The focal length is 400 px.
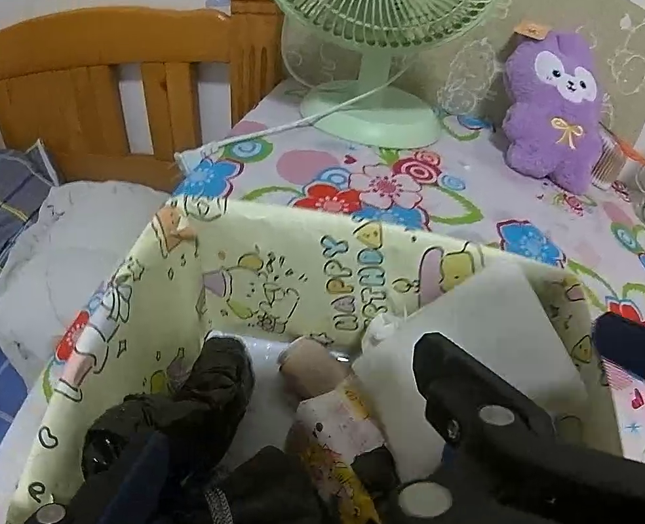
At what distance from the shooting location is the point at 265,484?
0.140m

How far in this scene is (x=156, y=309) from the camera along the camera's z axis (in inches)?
6.35

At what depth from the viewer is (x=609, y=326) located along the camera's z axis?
0.421 feet

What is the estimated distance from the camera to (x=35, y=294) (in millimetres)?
347

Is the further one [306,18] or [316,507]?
[306,18]

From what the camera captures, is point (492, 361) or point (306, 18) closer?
point (492, 361)

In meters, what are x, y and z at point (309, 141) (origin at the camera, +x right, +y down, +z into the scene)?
(-0.013, -0.133, 0.431)

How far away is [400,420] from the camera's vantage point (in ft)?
0.469

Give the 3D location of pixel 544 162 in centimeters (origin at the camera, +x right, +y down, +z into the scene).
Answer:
(27.0, -13.0, 43.3)

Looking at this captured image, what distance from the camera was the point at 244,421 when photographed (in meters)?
0.193

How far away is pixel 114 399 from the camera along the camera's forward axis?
0.126 metres

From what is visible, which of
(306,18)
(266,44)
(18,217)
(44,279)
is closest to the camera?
(306,18)

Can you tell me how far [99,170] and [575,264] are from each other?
84.5 centimetres

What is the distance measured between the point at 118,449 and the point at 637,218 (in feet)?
2.097

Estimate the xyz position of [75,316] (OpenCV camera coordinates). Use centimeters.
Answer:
(-23.6, 4.5, 33.1)

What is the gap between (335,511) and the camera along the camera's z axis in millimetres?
131

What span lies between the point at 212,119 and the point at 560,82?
543 millimetres

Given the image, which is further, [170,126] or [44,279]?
[170,126]

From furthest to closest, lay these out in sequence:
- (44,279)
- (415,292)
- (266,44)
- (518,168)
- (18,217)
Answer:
1. (18,217)
2. (266,44)
3. (518,168)
4. (44,279)
5. (415,292)

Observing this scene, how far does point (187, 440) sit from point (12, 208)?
0.708 metres

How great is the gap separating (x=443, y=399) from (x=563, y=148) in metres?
0.460

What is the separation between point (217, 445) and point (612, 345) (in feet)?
0.544

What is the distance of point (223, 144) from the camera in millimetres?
405
